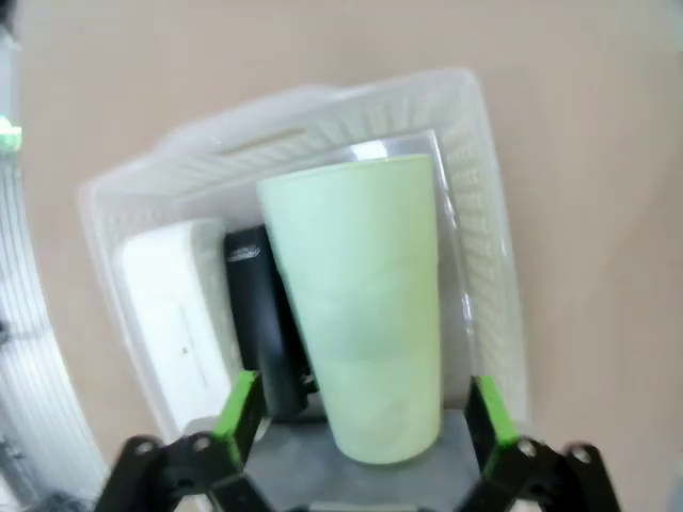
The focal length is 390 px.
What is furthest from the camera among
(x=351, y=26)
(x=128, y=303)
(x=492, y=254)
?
(x=351, y=26)

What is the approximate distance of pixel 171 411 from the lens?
0.678 ft

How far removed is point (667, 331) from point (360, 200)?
26.7 cm

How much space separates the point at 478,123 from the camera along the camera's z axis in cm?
15.6

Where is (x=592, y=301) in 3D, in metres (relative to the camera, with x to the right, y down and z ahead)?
(0.174, 0.025, 0.228)

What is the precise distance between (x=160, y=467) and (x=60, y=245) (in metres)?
0.293

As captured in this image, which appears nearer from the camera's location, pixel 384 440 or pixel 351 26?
pixel 384 440

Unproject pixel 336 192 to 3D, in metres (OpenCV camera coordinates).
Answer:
(-0.002, -0.028, 0.146)

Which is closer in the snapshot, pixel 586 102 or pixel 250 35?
pixel 586 102

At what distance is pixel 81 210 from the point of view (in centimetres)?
27.4

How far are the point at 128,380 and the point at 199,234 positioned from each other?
18.7 centimetres

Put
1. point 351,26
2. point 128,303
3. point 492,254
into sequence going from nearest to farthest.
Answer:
point 492,254 < point 128,303 < point 351,26

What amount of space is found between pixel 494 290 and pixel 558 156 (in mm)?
110

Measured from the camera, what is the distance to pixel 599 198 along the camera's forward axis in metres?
0.217

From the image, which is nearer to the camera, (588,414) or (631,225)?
(631,225)

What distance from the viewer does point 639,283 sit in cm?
22.0

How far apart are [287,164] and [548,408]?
0.253 metres

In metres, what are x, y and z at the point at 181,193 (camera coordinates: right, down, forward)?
(-0.113, -0.050, 0.251)

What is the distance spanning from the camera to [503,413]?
103 millimetres

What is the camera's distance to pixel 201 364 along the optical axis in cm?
19.7

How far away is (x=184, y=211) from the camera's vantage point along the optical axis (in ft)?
0.842

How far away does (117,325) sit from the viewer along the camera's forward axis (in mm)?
287

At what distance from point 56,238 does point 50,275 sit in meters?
0.038
